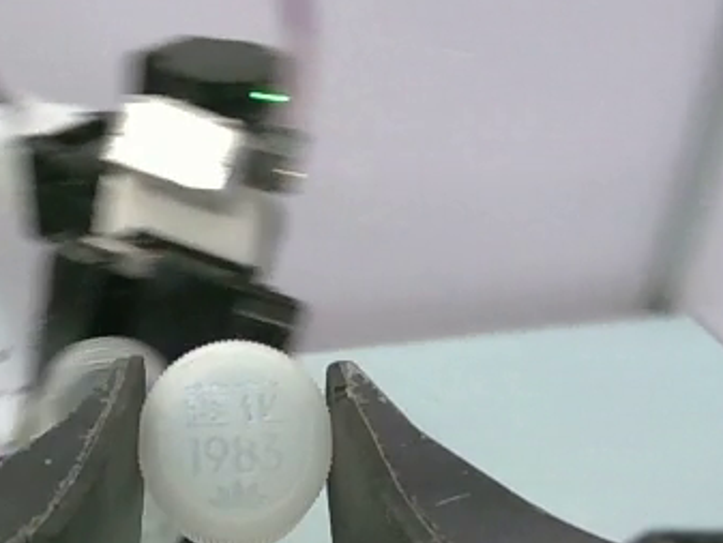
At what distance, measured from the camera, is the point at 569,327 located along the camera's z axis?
42.24 inches

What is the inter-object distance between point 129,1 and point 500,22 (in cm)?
38.5

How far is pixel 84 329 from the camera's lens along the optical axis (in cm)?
31.1

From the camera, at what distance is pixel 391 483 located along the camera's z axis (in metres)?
0.089

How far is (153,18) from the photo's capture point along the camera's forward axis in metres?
0.780

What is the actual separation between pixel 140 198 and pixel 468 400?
26.89 inches

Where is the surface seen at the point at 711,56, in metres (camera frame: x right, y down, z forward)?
(0.390, -0.242, 1.006)

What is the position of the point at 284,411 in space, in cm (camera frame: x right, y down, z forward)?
(-1.3, 2.3, 13.6)

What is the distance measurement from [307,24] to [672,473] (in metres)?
0.566

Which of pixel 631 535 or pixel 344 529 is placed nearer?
pixel 344 529

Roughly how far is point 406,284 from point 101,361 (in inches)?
29.55

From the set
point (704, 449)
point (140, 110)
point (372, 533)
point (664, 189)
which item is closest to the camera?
point (372, 533)

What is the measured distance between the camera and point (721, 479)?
855 millimetres

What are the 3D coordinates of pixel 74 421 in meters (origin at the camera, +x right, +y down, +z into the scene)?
(-0.037, 0.019, 0.103)

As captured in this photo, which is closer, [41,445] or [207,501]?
[41,445]

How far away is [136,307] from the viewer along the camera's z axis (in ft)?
1.021

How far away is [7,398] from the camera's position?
0.577 m

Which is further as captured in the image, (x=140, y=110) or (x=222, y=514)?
(x=140, y=110)

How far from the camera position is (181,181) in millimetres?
271

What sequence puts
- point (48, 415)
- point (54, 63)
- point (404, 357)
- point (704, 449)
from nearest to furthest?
point (48, 415) → point (54, 63) → point (704, 449) → point (404, 357)

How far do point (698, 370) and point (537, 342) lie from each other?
17.7cm

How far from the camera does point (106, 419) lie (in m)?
0.106

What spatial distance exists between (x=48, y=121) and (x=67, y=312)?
177 mm
